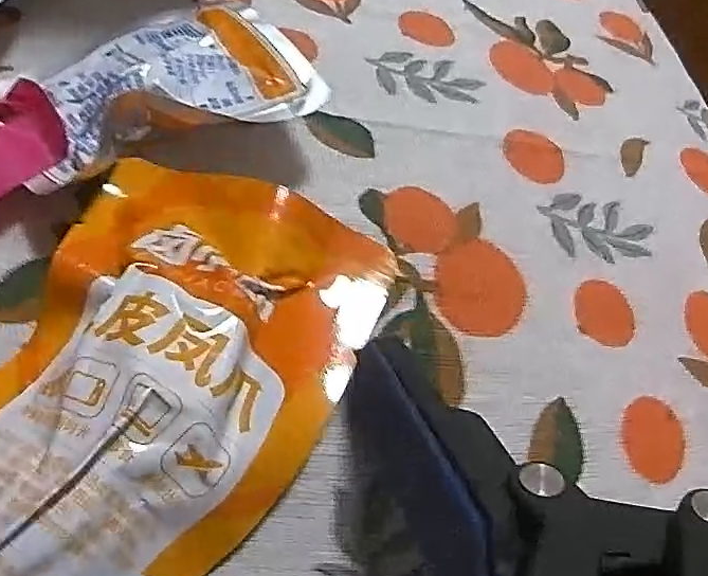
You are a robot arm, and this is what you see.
**Question:** Depth to pixel <443, 253>, please. Tell me briefly.
**Answer:** Looks like 15.5 cm.

**Question:** Tell me if pixel <77, 400> is beyond 20 cm from the camera. Yes or no?
**Answer:** No

**Question:** For this image, determine the depth of pixel <451, 45>. Tell me briefly.
**Answer:** The depth is 20.7 cm.

**Question:** How far away from the viewer does pixel <102, 381> sit? Tell me briefly.
**Answer:** Looks like 9.8 cm.

**Question:** depth of pixel <560, 65>
Tell me briefly.
**Answer:** Close to 21.8 cm.

**Question:** Say how far pixel <451, 45> is from pixel <102, 381>. Tell me briefly.
**Answer:** I get 16.2 cm.

**Question:** Depth estimate for pixel <199, 45>, please. Tell me briefly.
**Answer:** Close to 15.4 cm.

**Question:** Judging from the image, how far is pixel <560, 65> from pixel <443, 253>? Tell me briefly.
**Answer:** They're about 10.7 cm apart.

